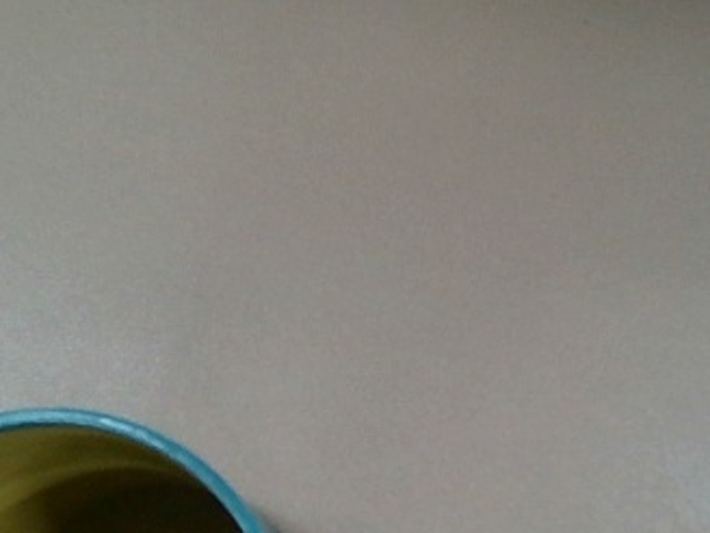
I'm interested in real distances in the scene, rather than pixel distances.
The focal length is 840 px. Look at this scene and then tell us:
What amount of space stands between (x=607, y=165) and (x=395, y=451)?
111mm

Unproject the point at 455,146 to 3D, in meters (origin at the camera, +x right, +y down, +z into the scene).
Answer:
(0.031, -0.037, 0.263)

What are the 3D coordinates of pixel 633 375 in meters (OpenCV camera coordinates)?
(0.080, 0.032, 0.239)

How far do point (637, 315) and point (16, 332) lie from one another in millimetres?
180

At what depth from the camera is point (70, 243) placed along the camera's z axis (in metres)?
0.247

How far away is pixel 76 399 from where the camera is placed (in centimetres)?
23.1

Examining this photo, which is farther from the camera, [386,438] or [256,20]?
[256,20]

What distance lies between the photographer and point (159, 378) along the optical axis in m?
0.234

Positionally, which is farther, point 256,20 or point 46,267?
point 256,20

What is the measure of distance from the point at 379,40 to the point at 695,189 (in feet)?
0.361

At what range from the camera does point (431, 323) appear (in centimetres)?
24.3

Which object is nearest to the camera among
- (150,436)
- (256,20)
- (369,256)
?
(150,436)

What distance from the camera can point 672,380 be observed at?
0.239 meters

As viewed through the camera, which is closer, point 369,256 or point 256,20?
point 369,256

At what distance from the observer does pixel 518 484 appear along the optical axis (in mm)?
227

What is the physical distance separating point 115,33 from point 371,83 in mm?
83

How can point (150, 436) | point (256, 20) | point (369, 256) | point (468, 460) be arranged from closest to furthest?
1. point (150, 436)
2. point (468, 460)
3. point (369, 256)
4. point (256, 20)

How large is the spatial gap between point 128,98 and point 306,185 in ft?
0.206

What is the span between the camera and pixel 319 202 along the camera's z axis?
0.255 metres

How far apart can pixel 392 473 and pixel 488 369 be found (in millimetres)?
40

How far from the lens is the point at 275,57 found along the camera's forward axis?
27.2 centimetres

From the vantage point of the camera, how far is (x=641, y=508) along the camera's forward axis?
22.6 centimetres

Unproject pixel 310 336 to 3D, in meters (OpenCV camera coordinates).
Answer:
(-0.013, 0.020, 0.240)
